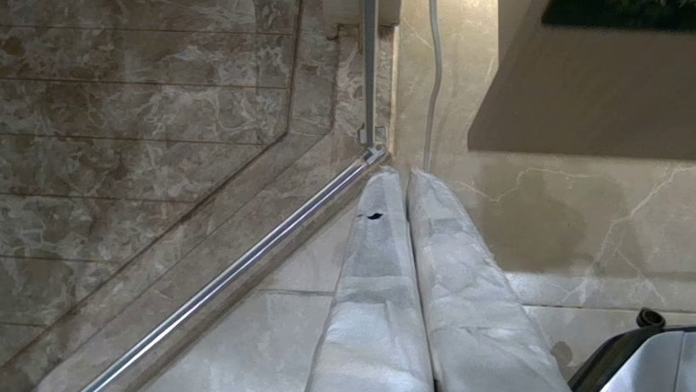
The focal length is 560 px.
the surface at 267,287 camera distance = 697 millimetres
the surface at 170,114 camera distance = 757 millimetres
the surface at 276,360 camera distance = 671 millimetres
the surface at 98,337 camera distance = 671 millimetres
